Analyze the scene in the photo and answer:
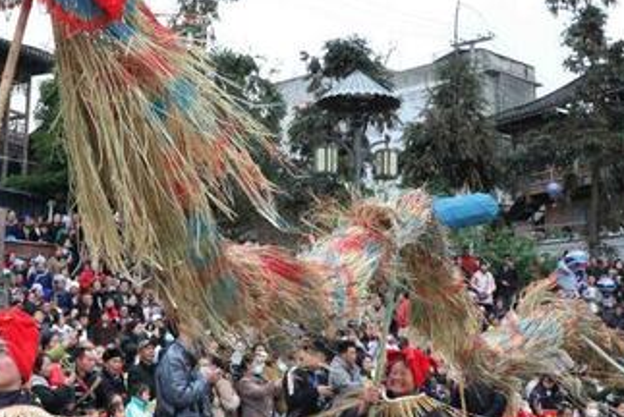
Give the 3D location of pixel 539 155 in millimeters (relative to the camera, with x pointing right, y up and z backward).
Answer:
(5470, 1329, -24268)

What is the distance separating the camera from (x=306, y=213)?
5932mm

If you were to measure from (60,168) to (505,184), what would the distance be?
11.3 meters

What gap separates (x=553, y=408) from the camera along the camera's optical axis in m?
12.9

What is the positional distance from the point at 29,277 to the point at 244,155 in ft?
41.3

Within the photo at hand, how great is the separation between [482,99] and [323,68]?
3827 mm

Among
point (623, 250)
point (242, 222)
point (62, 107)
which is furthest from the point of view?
point (623, 250)

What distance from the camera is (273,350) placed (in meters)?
4.64

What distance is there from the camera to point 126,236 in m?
3.53

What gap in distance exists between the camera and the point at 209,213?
3.67m

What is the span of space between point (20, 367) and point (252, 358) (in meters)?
7.28

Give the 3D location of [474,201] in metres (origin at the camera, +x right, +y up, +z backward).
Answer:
(0.88, 0.04, -5.48)

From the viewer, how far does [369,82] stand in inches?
654

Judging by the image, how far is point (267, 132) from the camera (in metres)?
3.84

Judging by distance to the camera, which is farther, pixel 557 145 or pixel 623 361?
pixel 557 145

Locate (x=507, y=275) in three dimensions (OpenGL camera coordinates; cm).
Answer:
(396, -135, -2065)

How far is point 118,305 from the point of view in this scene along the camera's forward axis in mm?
14758

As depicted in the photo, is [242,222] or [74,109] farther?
[242,222]

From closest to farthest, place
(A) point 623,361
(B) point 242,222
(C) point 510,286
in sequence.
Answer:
(B) point 242,222, (A) point 623,361, (C) point 510,286

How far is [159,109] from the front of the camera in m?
3.51

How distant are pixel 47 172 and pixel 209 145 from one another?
2187 cm

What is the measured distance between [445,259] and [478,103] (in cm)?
1783
